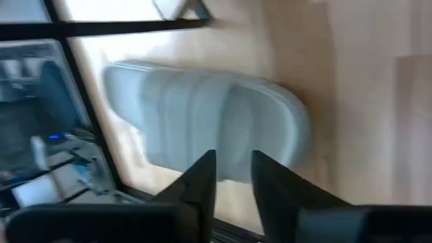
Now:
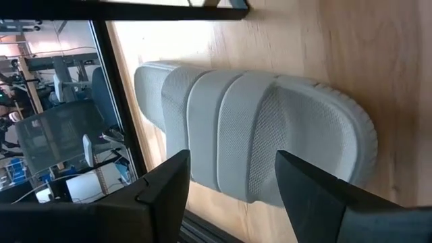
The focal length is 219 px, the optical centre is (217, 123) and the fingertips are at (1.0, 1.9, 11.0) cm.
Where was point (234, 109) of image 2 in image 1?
[204, 105]
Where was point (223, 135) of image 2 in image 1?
[195, 128]
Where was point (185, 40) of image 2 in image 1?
[152, 41]
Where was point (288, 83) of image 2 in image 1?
[245, 82]
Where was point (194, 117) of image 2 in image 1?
[170, 114]
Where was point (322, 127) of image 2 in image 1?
[272, 117]
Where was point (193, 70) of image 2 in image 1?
[166, 72]
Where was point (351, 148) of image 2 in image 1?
[292, 132]
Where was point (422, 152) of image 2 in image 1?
[340, 131]
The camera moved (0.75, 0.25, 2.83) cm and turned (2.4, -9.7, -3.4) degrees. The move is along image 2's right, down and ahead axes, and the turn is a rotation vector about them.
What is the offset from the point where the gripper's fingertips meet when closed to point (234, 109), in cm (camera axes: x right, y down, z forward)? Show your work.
Same point in image 1: (204, 105)
Lens distortion: small
With the camera's turn undone = (204, 105) rotated by (-2.4, 9.7, 3.4) degrees = (242, 115)
Parallax in x = 242 - 234 = 8 px, too small to triangulate
Depth ~ 13.2 cm
Right of the camera = (x - centre x) * depth / focal length = (234 - 217) * 13.2 / 219 = 1.0 cm
Down from the camera = (y - centre y) * depth / focal length = (109 - 123) * 13.2 / 219 = -0.8 cm
From the fingertips = (right, down, depth) - fingertips = (1.0, -0.8, 13.2) - (1.0, 1.9, 11.0) = (0.0, -2.7, 2.2) cm
If I closed now, would that point be between the fingertips? no
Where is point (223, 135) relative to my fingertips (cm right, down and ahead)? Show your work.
Same point in image 1: (195, 128)
Lens distortion: small
With the camera's turn undone = (195, 128) rotated by (-2.4, 9.7, 3.4) degrees = (232, 137)
Parallax in x = 232 - 223 = 9 px, too small to triangulate
Depth ~ 14.1 cm
Right of the camera = (x - centre x) * depth / focal length = (223 - 217) * 14.1 / 219 = 0.4 cm
Down from the camera = (y - centre y) * depth / focal length = (135 - 123) * 14.1 / 219 = 0.8 cm
From the fingertips = (right, down, depth) - fingertips = (0.4, 0.8, 14.1) - (1.0, 1.9, 11.0) = (-0.6, -1.1, 3.1) cm
If I closed now, would that point be between the fingertips? no
